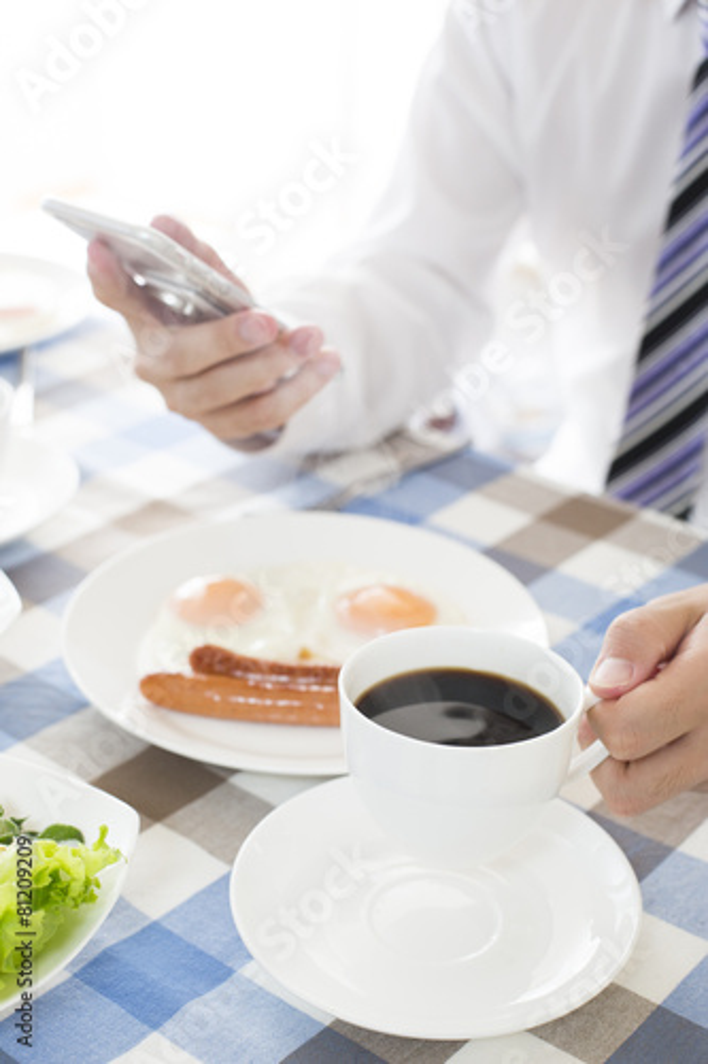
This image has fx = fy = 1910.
[request] What's the distance from my viewpoint to the white ceramic cup at <460, 777>?
[reply] around 70.9 centimetres
[request] What's the distance from my viewpoint to the white plate at <247, 552>?
[reply] around 97.7 centimetres
[request] What's the distance from my viewpoint to the white saucer at <432, 922>?
[reply] around 74.5 centimetres
[request] What's the distance from my viewpoint to the sausage at <243, 699>?
[reply] around 84.5 centimetres
[request] Longest dimension, the white saucer at <432, 922> vs the white plate at <247, 552>: which is greater?
[reply] the white plate
[request] Would the sausage at <243, 699> go between two walls 3 centimetres apart? Reply YES or NO.
[reply] YES
